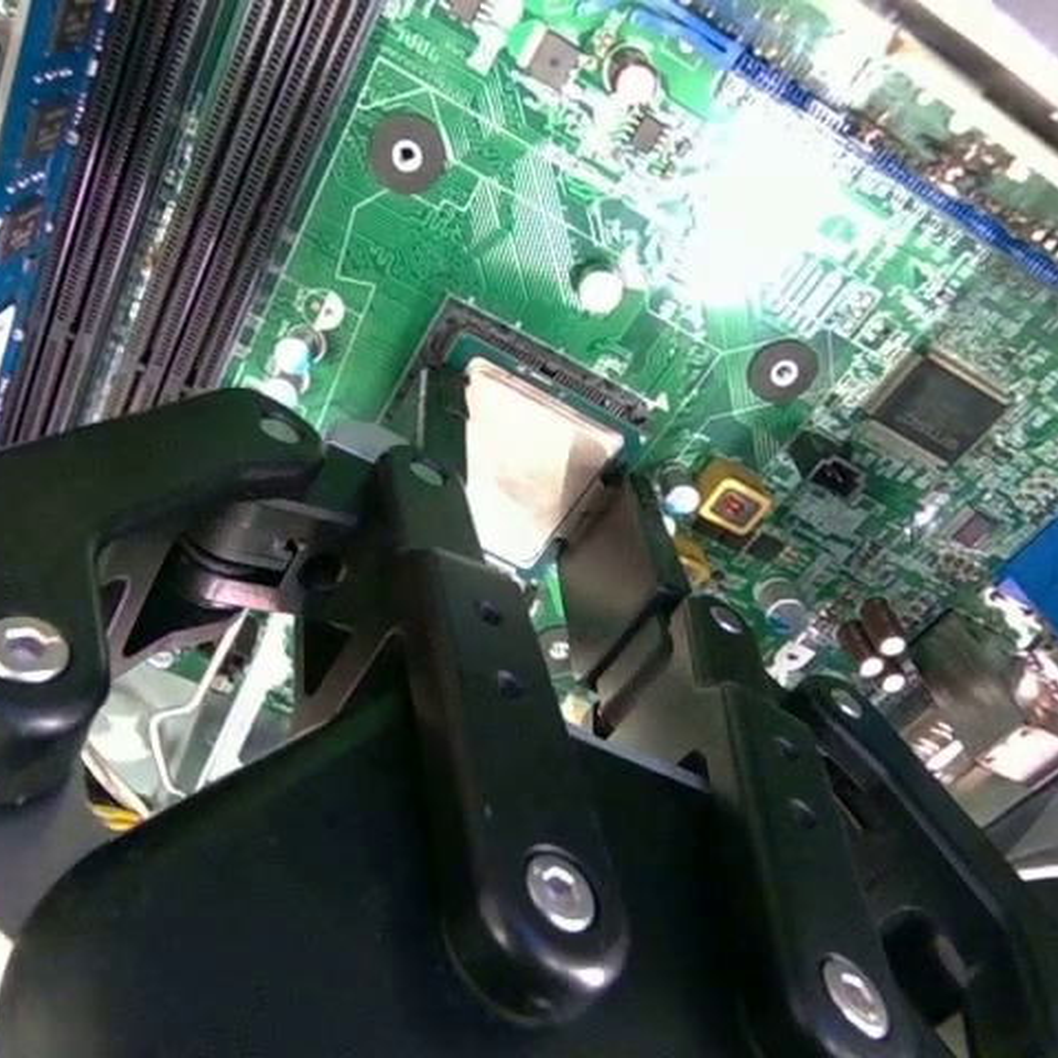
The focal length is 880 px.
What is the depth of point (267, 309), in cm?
15.2
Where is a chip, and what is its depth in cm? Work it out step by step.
Pixel: (935, 408)
Edges: (904, 452), (965, 368)
Size in the image = sqrt((965 - 904)**2 + (452 - 368)**2) = 104 px
Actual size ~ 1.8 cm
Depth = focal length * actual size / size in the image = 880 * 1.8 / 104 = 15.2 cm
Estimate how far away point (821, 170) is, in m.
0.137
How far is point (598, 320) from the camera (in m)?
0.152
